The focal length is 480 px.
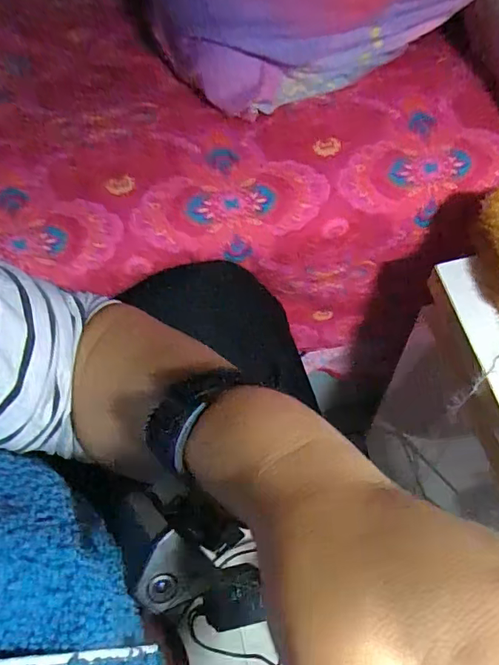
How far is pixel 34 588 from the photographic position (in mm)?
198

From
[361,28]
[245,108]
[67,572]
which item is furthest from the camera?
[245,108]

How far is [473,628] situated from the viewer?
85 millimetres

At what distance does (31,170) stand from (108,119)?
0.08 m

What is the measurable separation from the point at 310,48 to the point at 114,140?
17.5 centimetres

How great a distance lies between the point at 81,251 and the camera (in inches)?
16.71

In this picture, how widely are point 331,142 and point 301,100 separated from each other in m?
0.05

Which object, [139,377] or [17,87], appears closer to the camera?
[139,377]

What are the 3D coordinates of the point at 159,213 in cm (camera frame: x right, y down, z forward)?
(-6.7, -8.9, 42.3)

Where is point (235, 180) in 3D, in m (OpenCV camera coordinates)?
(-0.006, -0.118, 0.427)

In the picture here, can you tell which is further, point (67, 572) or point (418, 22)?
point (418, 22)

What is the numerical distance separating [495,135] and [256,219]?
0.731 ft

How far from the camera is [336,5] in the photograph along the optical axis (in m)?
0.38

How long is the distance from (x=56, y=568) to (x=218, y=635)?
565 mm

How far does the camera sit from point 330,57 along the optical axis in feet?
1.37

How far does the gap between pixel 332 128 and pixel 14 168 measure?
0.27 metres

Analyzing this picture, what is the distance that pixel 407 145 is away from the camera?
16.70 inches

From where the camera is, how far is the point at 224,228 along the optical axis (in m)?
0.42

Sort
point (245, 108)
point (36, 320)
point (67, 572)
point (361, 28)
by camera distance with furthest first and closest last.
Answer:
point (245, 108)
point (361, 28)
point (36, 320)
point (67, 572)

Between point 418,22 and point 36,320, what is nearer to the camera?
point 36,320

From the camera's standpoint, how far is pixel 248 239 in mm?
425

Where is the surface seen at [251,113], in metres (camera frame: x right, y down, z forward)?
(0.008, -0.179, 0.455)

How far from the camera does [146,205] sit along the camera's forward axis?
0.42 m
